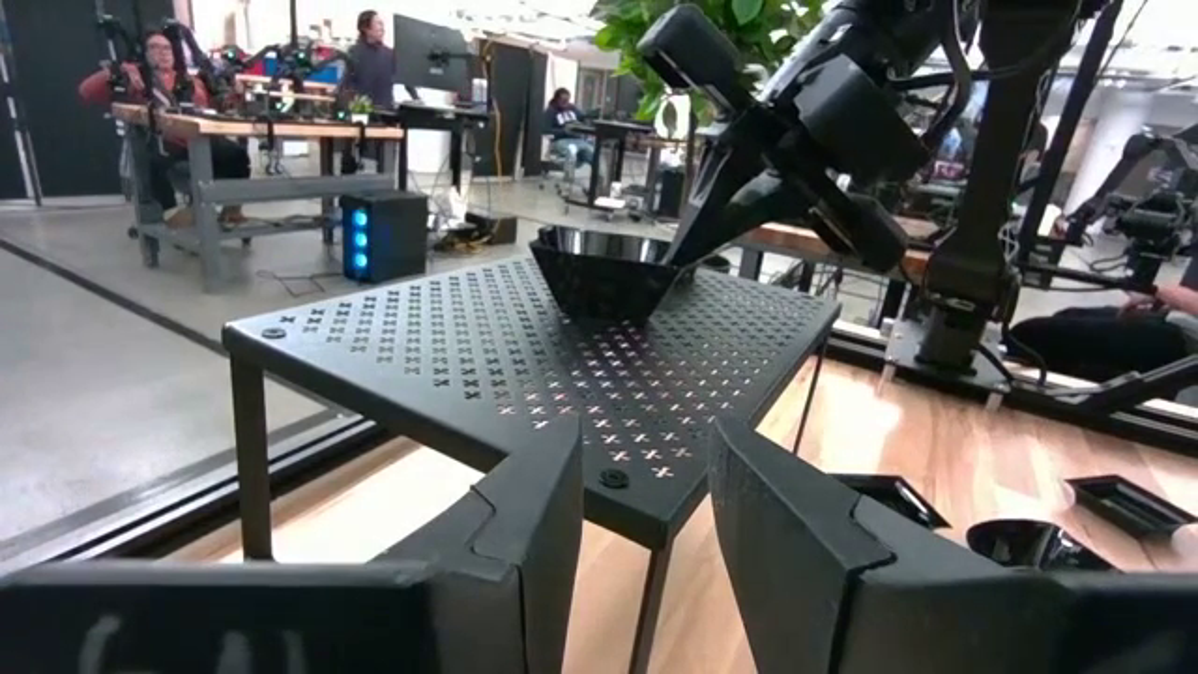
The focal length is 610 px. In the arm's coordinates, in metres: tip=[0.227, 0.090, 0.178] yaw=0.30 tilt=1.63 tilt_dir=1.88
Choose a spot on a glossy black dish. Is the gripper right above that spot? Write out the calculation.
Glossy black dish: pixel (1021, 543)
Spot straight below the gripper: below the picture
Offset right in the picture ≈ 0.283 m
Offset up in the picture ≈ 0.239 m
Picture right, in the arm's axes = (cos(yaw), sin(yaw)) = (cos(0.30), sin(0.30)) = (0.955, 0.296)
Picture up, in the arm's axes = (-sin(yaw), cos(yaw)) = (-0.296, 0.955)
Move = offset right · picture right + offset up · picture up = 0.283 · (0.955, 0.296) + 0.239 · (-0.296, 0.955) = (0.200, 0.312) m
New position = tip + move = (0.227, 0.090) + (0.200, 0.312) = (0.427, 0.402) m
Distance to move = √(0.200² + 0.312²) = 0.371 m
Lined up (within 0.02 m)? 0.371 ≥ 0.02, so no
